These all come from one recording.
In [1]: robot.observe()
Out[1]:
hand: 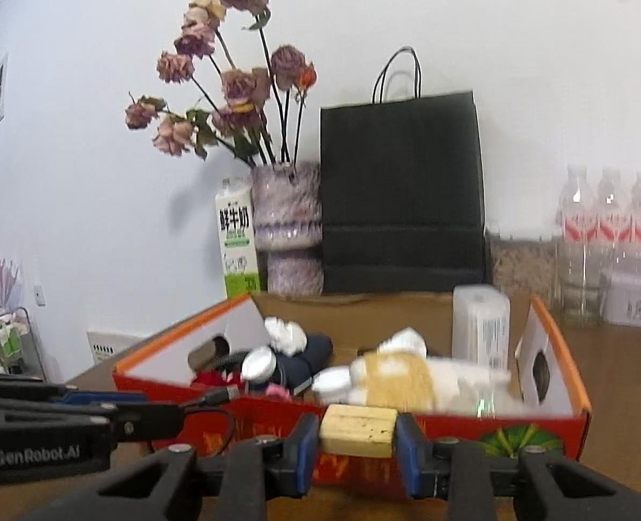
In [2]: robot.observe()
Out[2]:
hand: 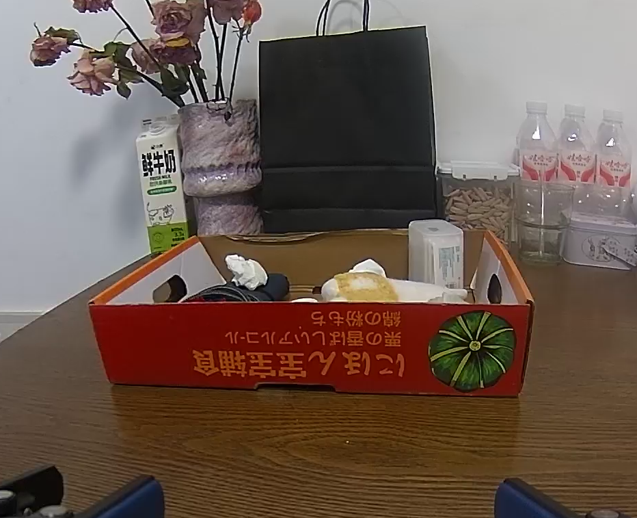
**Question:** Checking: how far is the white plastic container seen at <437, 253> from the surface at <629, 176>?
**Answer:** 45.1 cm

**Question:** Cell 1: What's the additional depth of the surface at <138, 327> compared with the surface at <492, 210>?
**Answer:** 46.8 cm

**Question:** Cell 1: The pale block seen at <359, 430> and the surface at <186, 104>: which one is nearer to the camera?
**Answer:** the pale block seen at <359, 430>

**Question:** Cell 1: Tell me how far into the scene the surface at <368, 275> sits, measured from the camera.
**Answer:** 64.0 cm

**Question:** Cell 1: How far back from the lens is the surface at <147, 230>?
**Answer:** 101.6 cm

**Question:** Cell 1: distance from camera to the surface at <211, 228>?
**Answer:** 91.6 cm

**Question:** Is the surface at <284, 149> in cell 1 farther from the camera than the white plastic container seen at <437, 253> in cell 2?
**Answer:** yes

